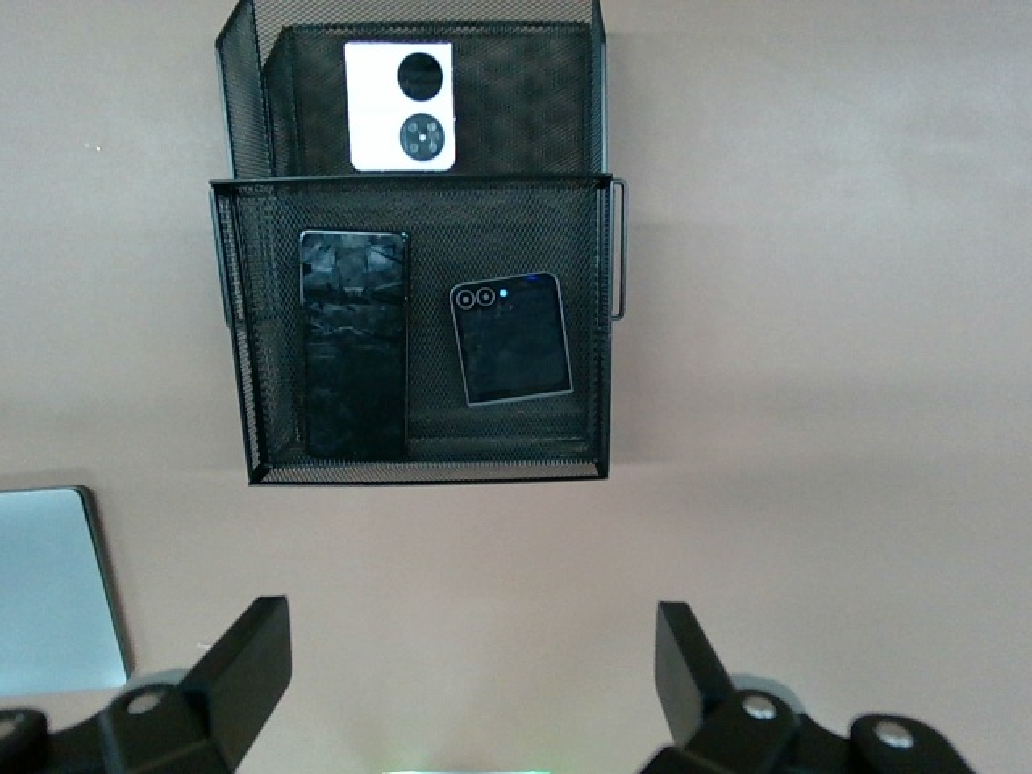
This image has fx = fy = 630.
Would the slab phone at (357, 342) be left of centre in a horizontally flipped copy of this image?
=> no
Scanning the photo from top to bottom, do you reach the lilac-white phone at (400, 105) after the black flip phone at (511, 339)?
=> no
In image coordinates where y increases downward, which object has the smaller y value: the lilac-white phone at (400, 105) or the slab phone at (357, 342)?
=> the lilac-white phone
